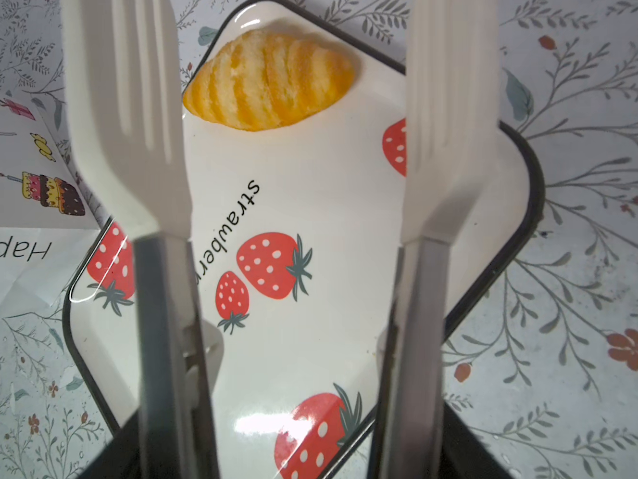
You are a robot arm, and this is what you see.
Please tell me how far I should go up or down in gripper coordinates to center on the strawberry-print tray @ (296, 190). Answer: down 2.1 cm
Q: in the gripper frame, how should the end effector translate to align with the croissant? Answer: left 1.1 cm, then up 5.5 cm
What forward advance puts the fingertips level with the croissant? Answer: 16.4 cm
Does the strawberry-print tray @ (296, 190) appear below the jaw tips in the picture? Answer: nope
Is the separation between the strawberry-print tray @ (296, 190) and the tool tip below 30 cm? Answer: yep
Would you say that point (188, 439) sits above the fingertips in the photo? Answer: nope
